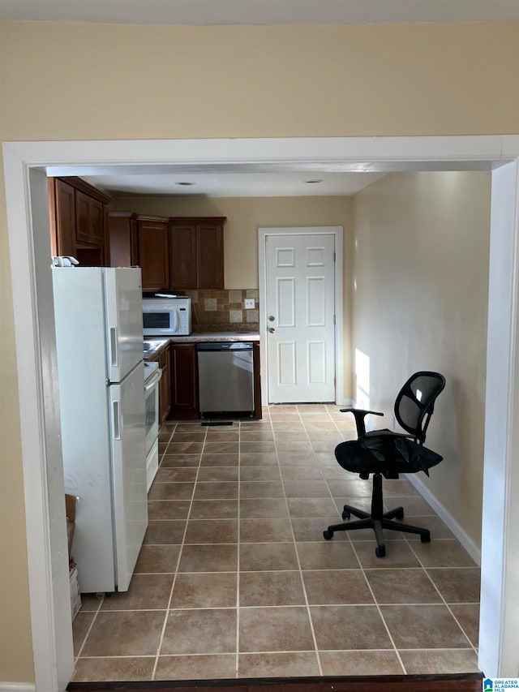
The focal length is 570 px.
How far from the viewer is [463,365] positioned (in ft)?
10.6

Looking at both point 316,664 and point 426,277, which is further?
point 426,277

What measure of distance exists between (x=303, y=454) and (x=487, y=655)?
2769 millimetres

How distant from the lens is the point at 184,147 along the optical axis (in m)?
1.88

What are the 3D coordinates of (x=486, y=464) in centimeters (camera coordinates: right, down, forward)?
(85, 44, 215)

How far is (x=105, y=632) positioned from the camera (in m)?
2.54

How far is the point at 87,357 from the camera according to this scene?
2617 mm

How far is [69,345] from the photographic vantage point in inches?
103

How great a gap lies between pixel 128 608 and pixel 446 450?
204 cm

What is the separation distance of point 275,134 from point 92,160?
607mm

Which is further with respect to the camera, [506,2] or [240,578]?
[240,578]

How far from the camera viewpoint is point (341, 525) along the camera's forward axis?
3352mm

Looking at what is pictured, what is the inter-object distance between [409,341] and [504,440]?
7.29 feet

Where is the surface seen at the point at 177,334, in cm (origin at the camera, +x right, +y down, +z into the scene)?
(-86, -12, 601)

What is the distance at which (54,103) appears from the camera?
6.08 ft

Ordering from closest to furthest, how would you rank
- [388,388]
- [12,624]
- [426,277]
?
[12,624] < [426,277] < [388,388]

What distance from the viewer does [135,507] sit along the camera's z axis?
3.03 metres

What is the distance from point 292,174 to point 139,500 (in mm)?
3096

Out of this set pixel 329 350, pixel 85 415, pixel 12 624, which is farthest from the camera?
pixel 329 350

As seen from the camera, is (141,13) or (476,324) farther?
(476,324)

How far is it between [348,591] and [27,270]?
2114 mm

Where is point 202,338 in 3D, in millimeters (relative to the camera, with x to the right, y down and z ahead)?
(-587, -75, 5883)

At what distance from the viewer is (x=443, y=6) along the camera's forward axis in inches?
68.4
